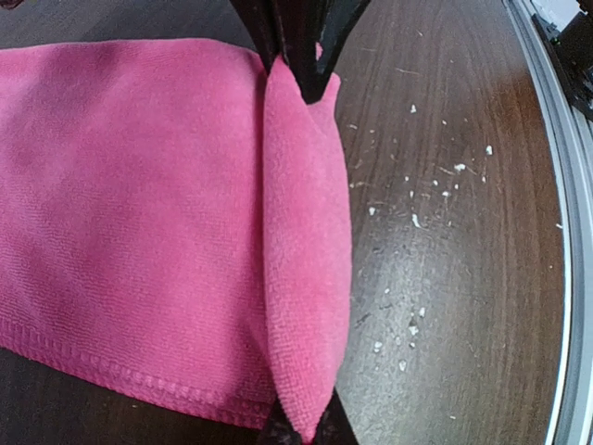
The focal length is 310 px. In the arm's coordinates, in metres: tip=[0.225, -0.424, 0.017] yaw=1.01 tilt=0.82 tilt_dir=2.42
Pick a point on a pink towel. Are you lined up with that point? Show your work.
Pink towel: pixel (176, 215)
Where the gripper would land if lowered straight down: (307, 393)
Offset right in the picture: about -0.047 m
Offset up in the picture: about 0.057 m
Picture right, in the arm's axes = (cos(yaw), sin(yaw)) = (cos(1.01), sin(1.01)) = (0.532, 0.847)
Picture up, in the arm's axes = (-sin(yaw), cos(yaw)) = (-0.847, 0.532)
Move = offset right * picture right + offset up * picture up = -0.047 * (0.532, 0.847) + 0.057 * (-0.847, 0.532) = (-0.073, -0.009) m
Goal = tip + move = (0.225, -0.424) + (-0.073, -0.009) = (0.152, -0.433) m
Distance to move = sqrt((-0.073)^2 + (-0.009)^2) = 0.074 m
Lined up (within 0.02 m)? 0.074 >= 0.02, so no
